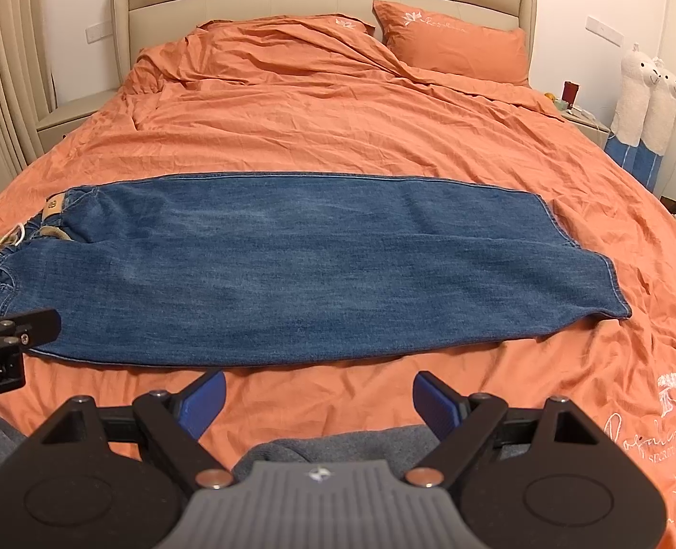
Q1. Between pixel <203, 225> and pixel <299, 153>, which is nearer the lens?
A1. pixel <203, 225>

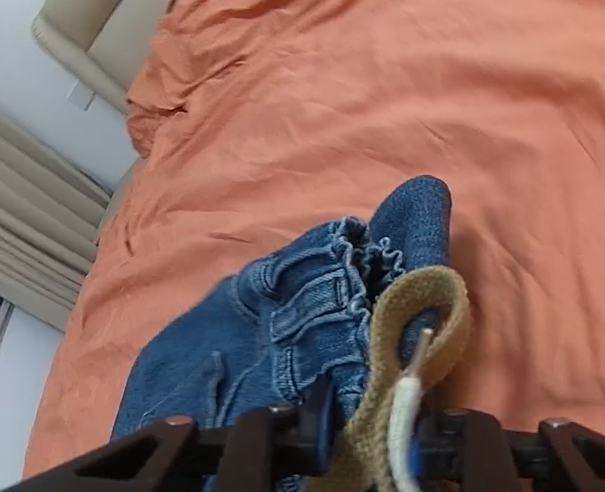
Q2. Between pixel <96, 271> and pixel <584, 298>, which is nearer the lens?
A2. pixel <584, 298>

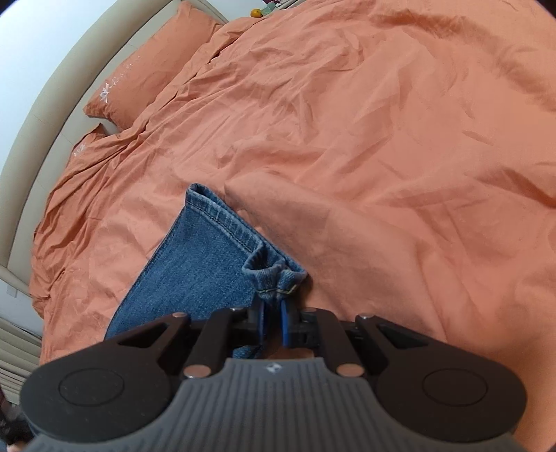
Q3. Between pixel <180, 88> and pixel <97, 134>, which is nearer the lens?
A3. pixel <180, 88>

